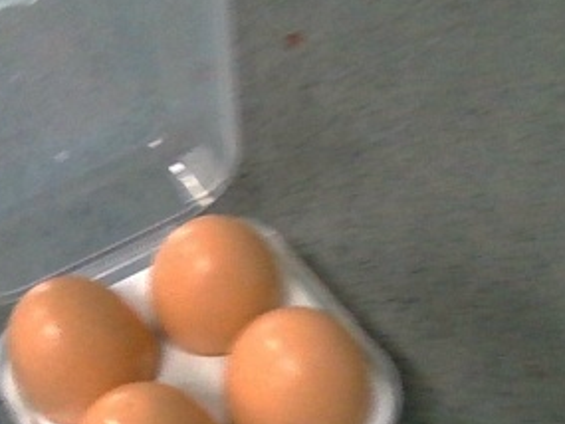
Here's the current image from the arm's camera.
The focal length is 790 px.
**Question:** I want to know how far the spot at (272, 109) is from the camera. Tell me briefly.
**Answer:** Estimated at 37.7 cm.

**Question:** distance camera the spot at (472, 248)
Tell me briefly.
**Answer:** About 30.8 cm.

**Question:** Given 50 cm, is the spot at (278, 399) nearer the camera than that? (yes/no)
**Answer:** yes

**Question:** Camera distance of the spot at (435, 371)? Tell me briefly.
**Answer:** Approximately 26.8 cm.

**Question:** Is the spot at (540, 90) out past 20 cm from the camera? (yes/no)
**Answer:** yes

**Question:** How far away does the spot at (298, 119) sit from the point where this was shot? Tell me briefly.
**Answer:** It's 37.0 cm away.

